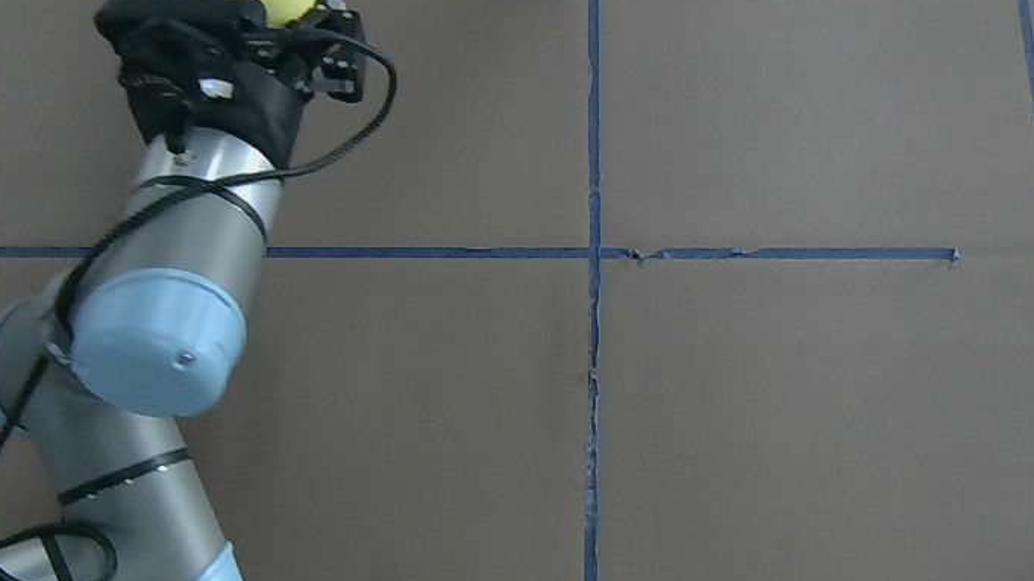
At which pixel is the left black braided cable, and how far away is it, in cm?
(47, 355), 57.7 cm
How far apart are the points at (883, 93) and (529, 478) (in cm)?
47.2
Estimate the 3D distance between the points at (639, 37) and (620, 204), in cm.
17.5
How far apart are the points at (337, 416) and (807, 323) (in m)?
0.389
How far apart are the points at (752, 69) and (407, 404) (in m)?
0.437
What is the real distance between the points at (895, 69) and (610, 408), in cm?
42.0
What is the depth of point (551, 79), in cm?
96.2
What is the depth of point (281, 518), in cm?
81.7
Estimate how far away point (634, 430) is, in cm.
84.5
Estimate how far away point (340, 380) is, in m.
0.856
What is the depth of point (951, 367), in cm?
86.4
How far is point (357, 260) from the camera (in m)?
0.894
